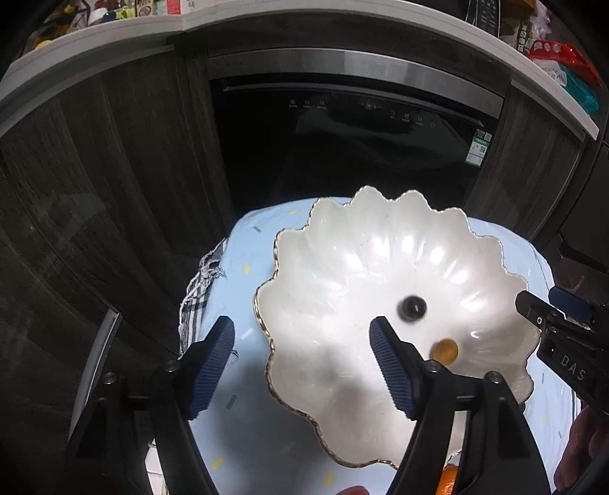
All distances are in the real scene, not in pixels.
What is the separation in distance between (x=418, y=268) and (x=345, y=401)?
175 mm

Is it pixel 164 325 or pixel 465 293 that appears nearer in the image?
pixel 465 293

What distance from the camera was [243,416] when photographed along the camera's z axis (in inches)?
6.50

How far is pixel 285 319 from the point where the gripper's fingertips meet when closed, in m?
0.054

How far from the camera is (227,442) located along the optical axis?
0.485 feet

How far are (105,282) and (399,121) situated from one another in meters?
0.572

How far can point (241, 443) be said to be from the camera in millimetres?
149

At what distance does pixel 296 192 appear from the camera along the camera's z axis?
1.781ft

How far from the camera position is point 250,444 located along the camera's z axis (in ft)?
0.488

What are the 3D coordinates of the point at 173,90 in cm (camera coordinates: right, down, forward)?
(-24.2, -31.9, 30.4)

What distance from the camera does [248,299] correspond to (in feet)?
0.777

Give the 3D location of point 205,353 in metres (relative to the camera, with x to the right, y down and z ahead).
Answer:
(-0.037, 0.037, 0.080)

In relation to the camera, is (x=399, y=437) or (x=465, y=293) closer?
(x=399, y=437)

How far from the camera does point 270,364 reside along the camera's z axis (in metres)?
0.138

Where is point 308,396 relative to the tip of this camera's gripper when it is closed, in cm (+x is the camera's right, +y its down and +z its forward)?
(0.5, 6.2, 1.4)

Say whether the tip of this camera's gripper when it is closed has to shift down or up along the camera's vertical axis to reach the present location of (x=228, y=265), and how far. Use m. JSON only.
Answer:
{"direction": "up", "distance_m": 0.027}

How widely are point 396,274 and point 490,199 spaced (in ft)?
1.400

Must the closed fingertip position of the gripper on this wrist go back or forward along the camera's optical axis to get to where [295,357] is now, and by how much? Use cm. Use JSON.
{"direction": "forward", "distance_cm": 3.7}

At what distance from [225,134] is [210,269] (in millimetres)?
345

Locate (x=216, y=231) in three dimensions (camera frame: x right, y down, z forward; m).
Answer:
(-0.237, -0.077, 0.615)

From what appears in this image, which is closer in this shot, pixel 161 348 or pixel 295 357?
pixel 295 357

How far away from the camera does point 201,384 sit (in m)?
0.069

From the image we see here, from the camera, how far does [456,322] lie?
212mm

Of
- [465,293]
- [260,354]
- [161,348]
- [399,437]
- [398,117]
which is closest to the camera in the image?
[399,437]

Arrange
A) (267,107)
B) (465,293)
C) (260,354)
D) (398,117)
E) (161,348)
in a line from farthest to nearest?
(161,348) → (267,107) → (398,117) → (465,293) → (260,354)

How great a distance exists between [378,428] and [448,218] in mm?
241

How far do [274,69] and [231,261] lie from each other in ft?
1.150
